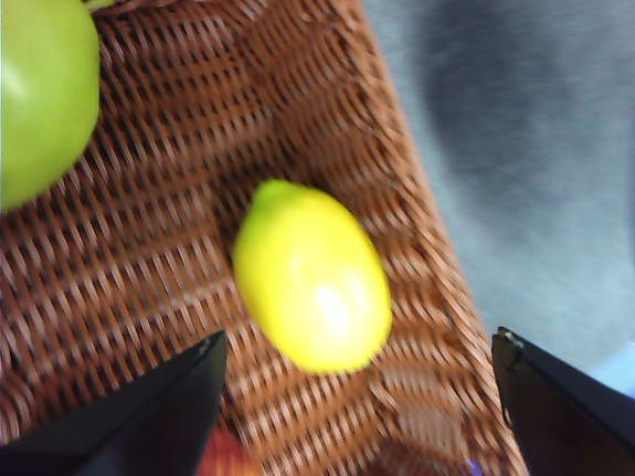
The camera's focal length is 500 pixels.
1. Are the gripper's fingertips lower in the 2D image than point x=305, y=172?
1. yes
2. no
1
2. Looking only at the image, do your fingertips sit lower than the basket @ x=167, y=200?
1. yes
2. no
1
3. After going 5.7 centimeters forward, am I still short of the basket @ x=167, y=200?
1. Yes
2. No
1
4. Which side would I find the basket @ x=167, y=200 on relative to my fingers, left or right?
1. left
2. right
1
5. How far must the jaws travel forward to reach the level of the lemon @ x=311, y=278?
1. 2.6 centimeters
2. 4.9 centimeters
2
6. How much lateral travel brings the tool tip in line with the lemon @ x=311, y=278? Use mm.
18 millimeters to the left
